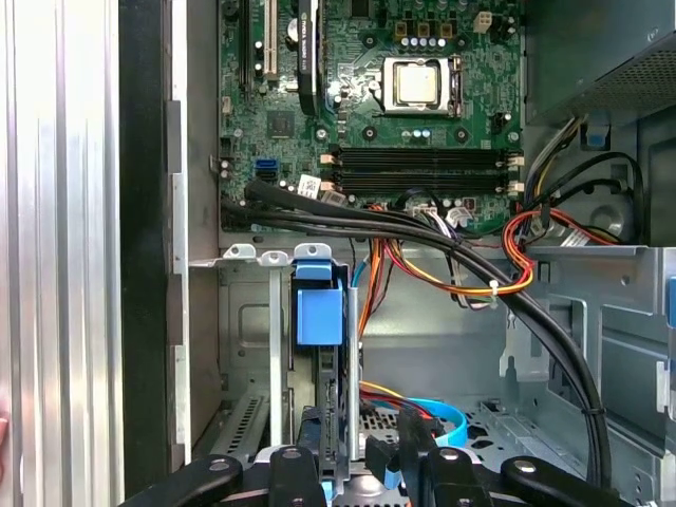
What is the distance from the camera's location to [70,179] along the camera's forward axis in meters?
0.346

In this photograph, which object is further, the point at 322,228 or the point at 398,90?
the point at 398,90

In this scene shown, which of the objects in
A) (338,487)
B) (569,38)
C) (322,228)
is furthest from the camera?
(569,38)

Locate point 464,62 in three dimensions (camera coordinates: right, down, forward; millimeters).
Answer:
(103, -160, 339)

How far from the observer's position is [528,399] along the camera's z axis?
33.4 cm

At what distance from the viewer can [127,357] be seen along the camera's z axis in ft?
0.581

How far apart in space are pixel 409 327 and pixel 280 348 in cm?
18.2

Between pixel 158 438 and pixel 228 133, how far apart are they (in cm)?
23.4

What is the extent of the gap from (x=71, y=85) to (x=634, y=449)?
0.469m

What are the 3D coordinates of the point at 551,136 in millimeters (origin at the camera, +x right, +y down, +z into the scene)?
(181, -103, 351)

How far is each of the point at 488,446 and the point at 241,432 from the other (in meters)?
0.171

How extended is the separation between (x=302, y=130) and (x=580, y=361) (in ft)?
0.825

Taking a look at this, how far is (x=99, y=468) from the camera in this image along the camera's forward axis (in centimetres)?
35.2

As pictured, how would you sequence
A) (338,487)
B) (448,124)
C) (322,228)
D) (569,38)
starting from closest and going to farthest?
(338,487)
(322,228)
(569,38)
(448,124)

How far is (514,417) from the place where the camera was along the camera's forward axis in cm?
33.8

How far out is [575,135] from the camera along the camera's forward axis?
1.078 ft

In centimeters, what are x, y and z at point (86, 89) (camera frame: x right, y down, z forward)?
(-21.0, -14.1, 34.5)

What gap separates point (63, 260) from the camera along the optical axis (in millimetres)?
347

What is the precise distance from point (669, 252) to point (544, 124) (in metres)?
0.187

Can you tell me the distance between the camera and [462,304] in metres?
0.305

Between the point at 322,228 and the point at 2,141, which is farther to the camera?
the point at 2,141

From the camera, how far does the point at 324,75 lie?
0.332 metres

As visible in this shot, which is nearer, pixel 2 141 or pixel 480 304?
pixel 480 304
